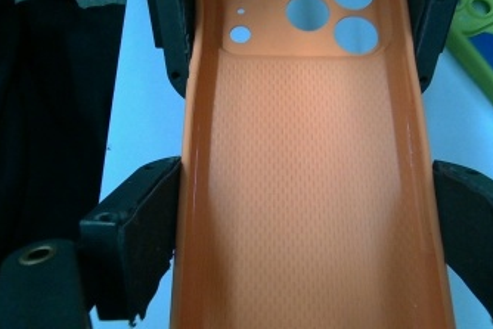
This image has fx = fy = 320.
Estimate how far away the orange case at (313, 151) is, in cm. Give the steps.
True size: about 6.6 cm
Opposite edges: (183, 151), (428, 151)
Size in pixels = 428 - 183 = 245 px
Depth = focal length * true size / size in pixels = 320 * 6.6 / 245 = 8.6 cm
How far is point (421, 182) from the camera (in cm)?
8.6
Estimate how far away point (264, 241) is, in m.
0.09
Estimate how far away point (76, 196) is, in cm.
25.3
